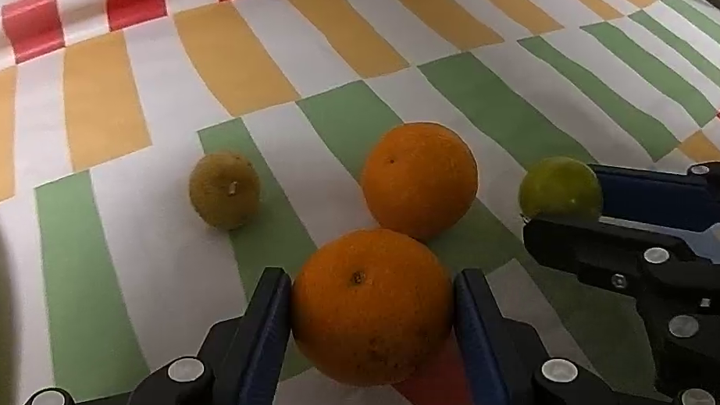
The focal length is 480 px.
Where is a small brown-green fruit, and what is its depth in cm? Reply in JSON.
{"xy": [226, 190], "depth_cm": 15.6}
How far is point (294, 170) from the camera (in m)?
0.191
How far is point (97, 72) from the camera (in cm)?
22.2
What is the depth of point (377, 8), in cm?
29.0
